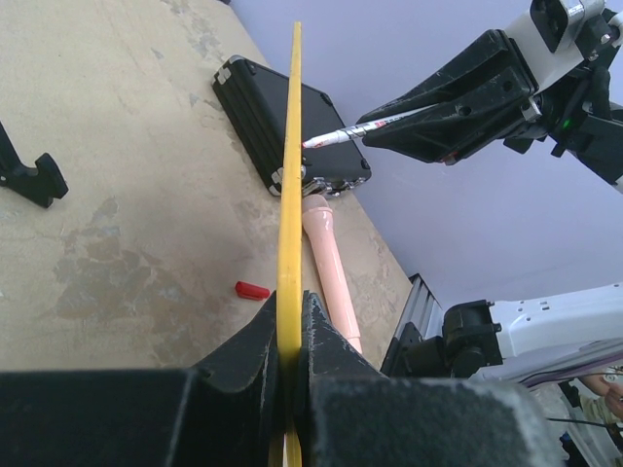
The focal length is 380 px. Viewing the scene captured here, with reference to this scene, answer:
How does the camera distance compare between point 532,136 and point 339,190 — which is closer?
point 532,136

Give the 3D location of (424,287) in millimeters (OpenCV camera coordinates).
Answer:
(235, 112, 834)

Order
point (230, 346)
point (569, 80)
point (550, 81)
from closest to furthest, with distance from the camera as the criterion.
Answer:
1. point (230, 346)
2. point (550, 81)
3. point (569, 80)

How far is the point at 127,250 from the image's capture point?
314 millimetres

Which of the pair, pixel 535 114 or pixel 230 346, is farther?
pixel 535 114

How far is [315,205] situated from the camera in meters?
0.544

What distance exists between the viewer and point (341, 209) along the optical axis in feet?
2.328

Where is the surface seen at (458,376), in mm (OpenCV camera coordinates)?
(190, 190, 512)

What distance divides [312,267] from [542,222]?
476 mm

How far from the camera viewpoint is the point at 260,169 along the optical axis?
53.5 cm

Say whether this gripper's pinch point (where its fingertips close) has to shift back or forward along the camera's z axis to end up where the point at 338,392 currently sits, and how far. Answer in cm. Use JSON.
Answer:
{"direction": "back", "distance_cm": 11.6}

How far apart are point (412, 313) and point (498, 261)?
0.217 m

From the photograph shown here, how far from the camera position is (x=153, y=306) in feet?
1.009

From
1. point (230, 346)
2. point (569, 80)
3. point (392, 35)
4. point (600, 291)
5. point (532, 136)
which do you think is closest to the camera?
point (230, 346)

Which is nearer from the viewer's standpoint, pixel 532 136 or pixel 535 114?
pixel 535 114

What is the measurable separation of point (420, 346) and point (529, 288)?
13.06 inches

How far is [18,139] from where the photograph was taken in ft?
0.946

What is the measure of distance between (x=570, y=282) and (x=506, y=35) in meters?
0.599

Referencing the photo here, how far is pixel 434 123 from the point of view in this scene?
0.980 ft

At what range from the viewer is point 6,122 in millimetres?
288

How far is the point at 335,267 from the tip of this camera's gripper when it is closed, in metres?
0.366

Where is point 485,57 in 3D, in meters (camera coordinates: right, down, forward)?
(0.129, -0.137, 0.289)

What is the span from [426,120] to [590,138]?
0.169 meters

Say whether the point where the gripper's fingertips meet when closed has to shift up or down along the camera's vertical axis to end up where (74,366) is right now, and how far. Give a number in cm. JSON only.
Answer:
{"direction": "down", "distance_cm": 6.0}

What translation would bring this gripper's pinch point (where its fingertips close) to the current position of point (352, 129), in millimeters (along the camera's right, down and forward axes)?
(36, -110, 157)

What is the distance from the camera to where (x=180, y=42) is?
0.555 m

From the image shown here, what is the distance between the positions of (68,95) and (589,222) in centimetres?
80.6
